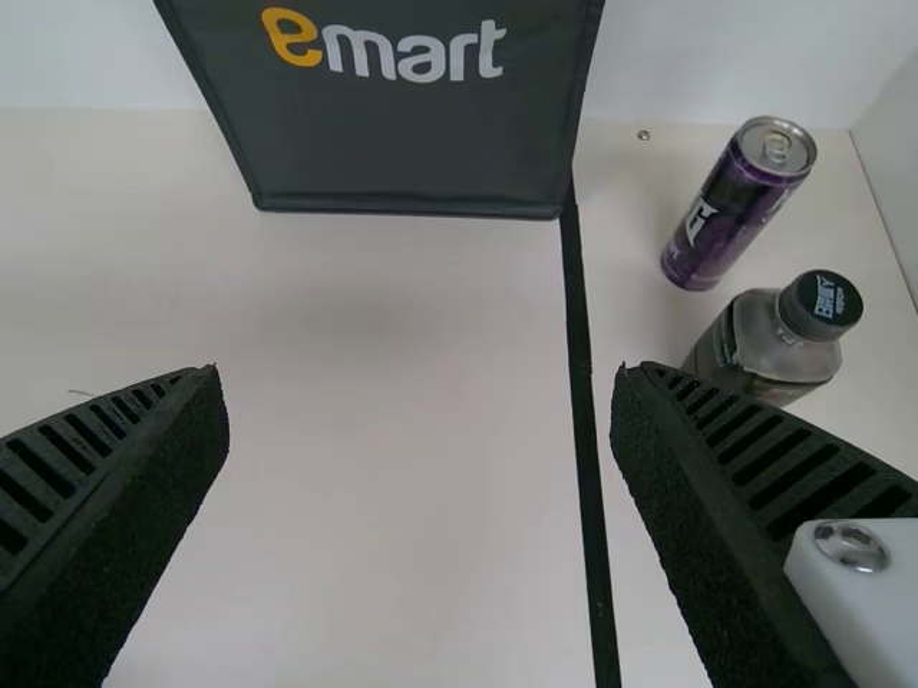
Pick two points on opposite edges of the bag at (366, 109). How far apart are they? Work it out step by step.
True size ≈ 27.9 cm
Edges: (211, 109), (580, 109)
Size in pixels = 580 − 211 = 369 px
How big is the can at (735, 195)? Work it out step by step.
True size ≈ 15.6 cm
Edges: (667, 277), (796, 125)
Size in pixels = √((796 − 667)² + (277 − 125)²) = 199 px
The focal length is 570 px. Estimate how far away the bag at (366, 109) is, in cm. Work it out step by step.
Depth = focal length × true size ÷ size in pixels = 570 × 27.9 ÷ 369 = 43.1 cm
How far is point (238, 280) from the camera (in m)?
0.50
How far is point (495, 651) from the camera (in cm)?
38.1
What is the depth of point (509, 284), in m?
0.51
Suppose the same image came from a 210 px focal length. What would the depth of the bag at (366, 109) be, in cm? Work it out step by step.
Depth = focal length × true size ÷ size in pixels = 210 × 27.9 ÷ 369 = 15.9 cm
